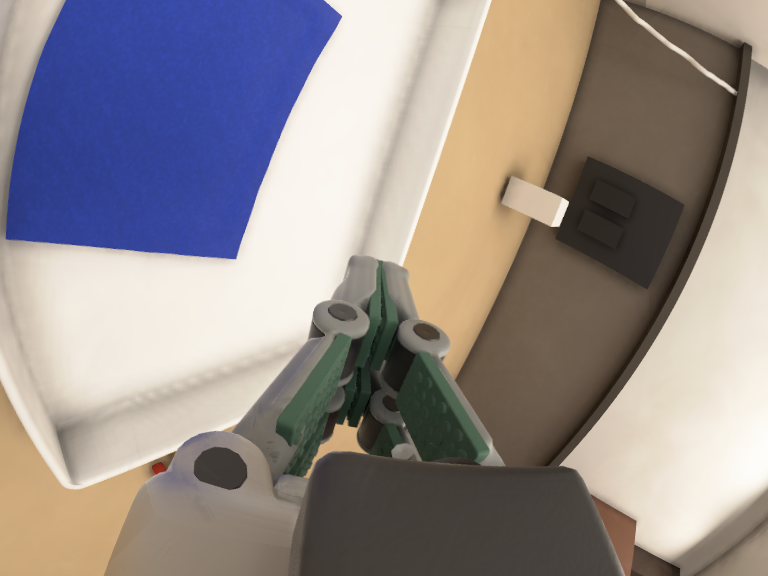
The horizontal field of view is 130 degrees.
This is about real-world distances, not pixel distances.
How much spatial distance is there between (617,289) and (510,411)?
56.6 centimetres

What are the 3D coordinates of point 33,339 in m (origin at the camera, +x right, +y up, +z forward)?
(-0.208, -0.031, 0.121)

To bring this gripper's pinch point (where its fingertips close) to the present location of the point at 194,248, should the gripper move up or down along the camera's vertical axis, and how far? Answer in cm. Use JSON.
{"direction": "up", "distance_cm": 4.2}

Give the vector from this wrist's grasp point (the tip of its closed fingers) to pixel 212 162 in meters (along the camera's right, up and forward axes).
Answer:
(-0.094, 0.092, 0.040)

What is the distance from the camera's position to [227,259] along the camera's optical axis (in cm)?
22.4

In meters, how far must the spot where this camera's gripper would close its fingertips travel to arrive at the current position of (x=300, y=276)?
0.176

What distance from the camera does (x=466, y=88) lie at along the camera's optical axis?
359 millimetres

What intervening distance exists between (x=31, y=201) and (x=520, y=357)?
3.863ft

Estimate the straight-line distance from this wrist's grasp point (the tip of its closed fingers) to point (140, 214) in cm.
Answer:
14.3

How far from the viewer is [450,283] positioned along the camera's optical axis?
25.21 inches

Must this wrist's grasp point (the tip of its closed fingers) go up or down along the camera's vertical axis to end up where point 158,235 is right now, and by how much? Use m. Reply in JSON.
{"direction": "up", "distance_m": 0.048}

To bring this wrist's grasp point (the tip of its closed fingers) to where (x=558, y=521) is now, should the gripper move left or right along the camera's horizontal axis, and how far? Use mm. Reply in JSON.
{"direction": "right", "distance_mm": 25}

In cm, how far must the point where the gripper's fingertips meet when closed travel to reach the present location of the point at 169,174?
14.1

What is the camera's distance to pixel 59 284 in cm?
12.8

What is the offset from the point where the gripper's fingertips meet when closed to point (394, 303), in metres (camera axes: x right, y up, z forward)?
(0.012, 0.012, -0.027)

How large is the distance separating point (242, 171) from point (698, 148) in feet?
3.601

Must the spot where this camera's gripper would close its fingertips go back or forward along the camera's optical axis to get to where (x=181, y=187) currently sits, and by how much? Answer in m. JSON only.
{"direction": "forward", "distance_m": 0.033}

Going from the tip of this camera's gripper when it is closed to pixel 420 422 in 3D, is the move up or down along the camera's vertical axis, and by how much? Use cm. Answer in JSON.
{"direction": "down", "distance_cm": 1.7}

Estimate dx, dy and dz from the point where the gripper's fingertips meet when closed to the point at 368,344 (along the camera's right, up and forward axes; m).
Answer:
(0.004, 0.000, -0.033)

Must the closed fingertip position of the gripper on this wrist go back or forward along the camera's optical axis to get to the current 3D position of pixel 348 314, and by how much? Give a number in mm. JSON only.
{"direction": "back", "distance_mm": 44}
